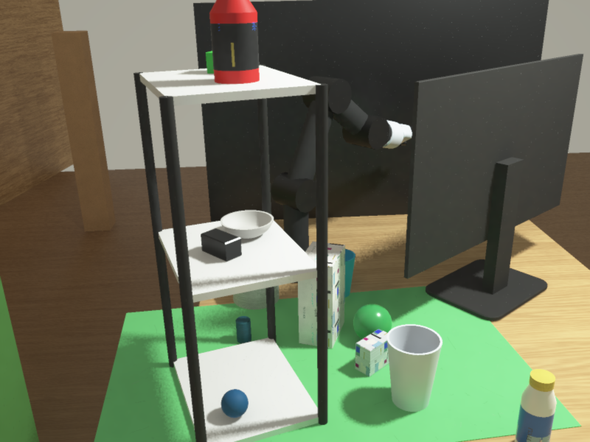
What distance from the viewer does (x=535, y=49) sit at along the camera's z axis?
1.461m

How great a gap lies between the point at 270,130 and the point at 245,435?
881mm

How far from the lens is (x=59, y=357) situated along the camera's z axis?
2.587m

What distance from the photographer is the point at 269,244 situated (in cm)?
82.2

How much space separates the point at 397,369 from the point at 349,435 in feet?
0.380

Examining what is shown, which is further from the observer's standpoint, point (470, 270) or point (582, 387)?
point (470, 270)

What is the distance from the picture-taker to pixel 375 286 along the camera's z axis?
3.987 feet

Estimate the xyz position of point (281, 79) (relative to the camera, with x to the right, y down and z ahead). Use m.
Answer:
(-0.017, -0.172, 0.698)

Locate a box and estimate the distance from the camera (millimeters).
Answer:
[372,353], 914 millimeters

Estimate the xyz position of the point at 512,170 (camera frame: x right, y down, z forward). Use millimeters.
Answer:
(405, -94, 1066)

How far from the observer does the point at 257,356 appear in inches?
38.23

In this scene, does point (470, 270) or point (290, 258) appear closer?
point (290, 258)

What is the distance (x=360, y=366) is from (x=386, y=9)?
0.897 m

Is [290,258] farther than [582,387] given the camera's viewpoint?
No

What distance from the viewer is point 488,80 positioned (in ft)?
3.222

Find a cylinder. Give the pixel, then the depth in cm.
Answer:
(243, 329), 101.1 cm

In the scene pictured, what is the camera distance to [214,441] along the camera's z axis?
0.787m

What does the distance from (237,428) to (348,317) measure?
1.177ft

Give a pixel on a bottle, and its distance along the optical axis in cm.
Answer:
(537,408), 73.2 cm

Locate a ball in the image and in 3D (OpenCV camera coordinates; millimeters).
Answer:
(234, 403), at (-85, 259, 811)

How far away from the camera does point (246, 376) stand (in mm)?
919
